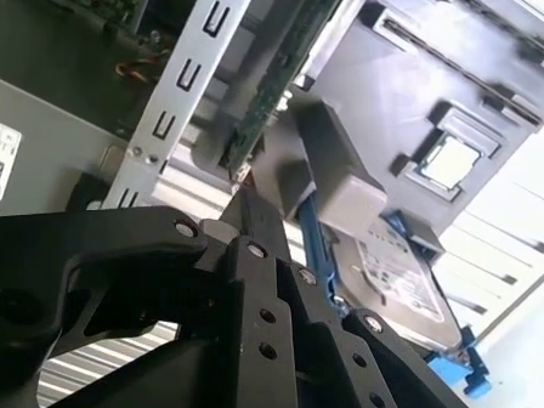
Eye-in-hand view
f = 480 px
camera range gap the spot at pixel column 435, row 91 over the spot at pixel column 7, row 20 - 4 inches
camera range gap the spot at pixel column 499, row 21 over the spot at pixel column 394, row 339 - 9 inches
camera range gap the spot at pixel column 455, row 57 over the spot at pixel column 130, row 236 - 10 inches
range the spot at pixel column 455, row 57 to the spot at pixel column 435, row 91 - 1 inch
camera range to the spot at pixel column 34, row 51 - 9 inches
